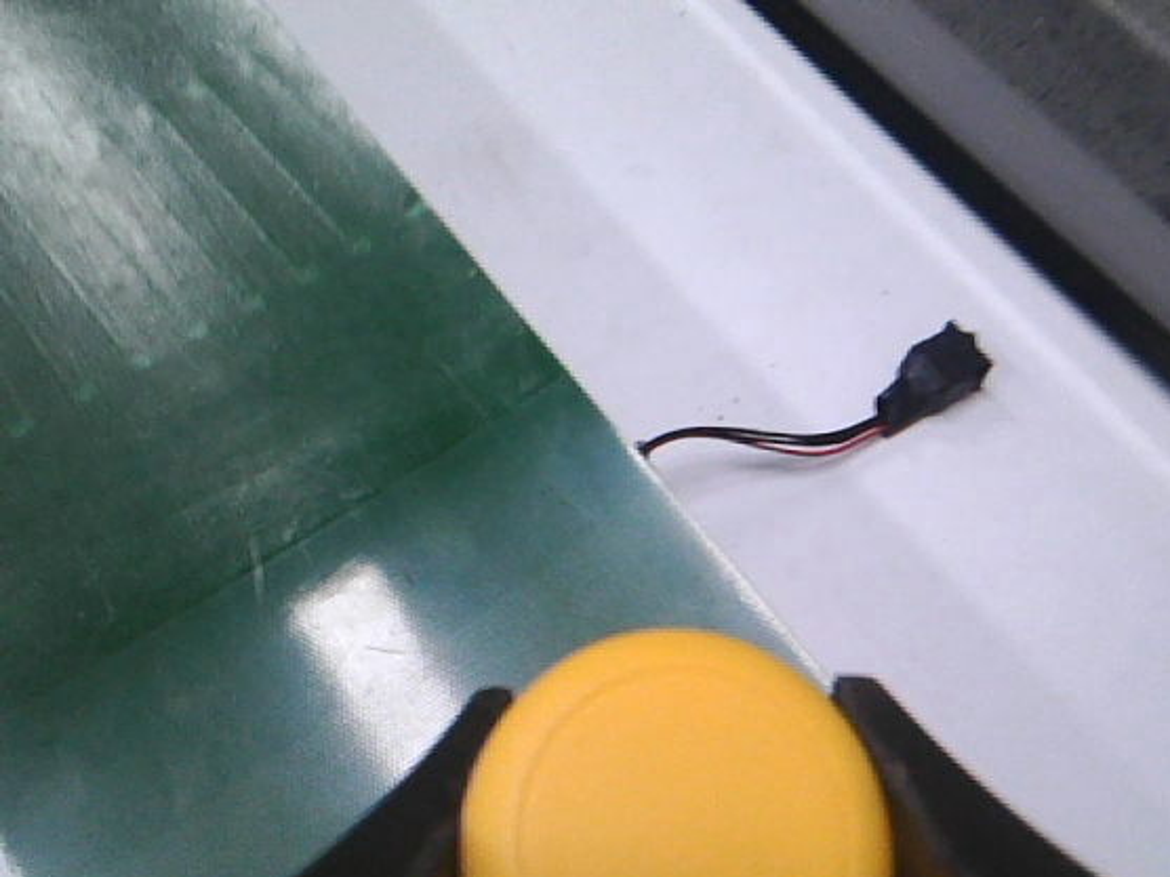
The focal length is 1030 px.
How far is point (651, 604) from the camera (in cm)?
22.2
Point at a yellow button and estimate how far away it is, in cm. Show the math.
Pixel: (680, 842)
Opposite edges: (464, 820), (886, 820)
Span in pixels = 886 - 464 = 422 px
Actual span ~ 3.7 cm
Distance = focal length * actual span / span in pixels = 1030 * 3.7 / 422 = 9.0 cm
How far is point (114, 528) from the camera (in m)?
0.226
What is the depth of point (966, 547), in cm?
31.0
